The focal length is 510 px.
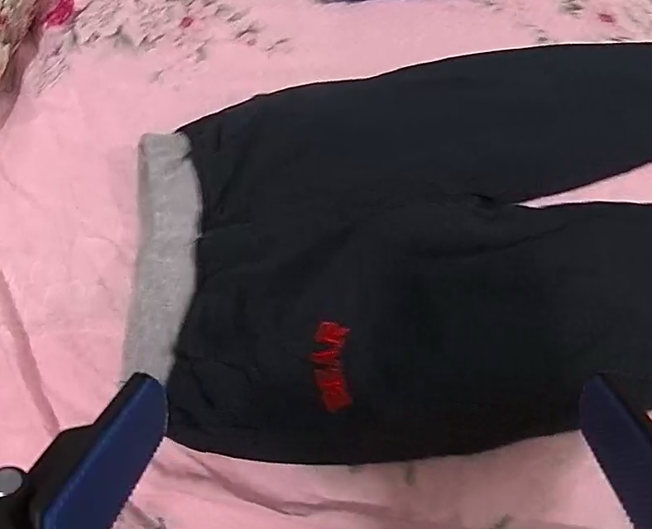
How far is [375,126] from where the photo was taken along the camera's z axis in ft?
1.215

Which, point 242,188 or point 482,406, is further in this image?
point 242,188

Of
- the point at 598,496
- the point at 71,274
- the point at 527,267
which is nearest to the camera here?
the point at 598,496

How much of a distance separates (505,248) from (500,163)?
7.6 cm

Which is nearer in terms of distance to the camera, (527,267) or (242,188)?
(527,267)

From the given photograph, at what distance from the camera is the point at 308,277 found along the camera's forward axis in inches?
12.00

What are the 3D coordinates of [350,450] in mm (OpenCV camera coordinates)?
(12, 101, 263)

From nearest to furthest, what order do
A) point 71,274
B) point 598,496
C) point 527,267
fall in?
point 598,496
point 527,267
point 71,274

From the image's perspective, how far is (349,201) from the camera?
0.334m

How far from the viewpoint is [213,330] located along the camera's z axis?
0.959ft

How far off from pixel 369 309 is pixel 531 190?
15.1cm

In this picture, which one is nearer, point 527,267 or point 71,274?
point 527,267

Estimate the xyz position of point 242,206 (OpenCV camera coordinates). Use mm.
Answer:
(-57, -39, 343)

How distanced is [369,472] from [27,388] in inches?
9.27

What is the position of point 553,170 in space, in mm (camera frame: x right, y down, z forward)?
(169, -69, 348)

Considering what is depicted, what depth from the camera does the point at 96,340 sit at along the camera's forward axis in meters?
0.321

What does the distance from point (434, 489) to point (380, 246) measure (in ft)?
0.484

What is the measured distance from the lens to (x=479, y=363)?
0.279 metres

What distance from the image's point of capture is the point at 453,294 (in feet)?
0.978

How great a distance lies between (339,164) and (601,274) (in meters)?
0.195

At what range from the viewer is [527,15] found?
449 mm

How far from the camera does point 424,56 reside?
0.428 meters

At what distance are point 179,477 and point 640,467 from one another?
0.257 metres
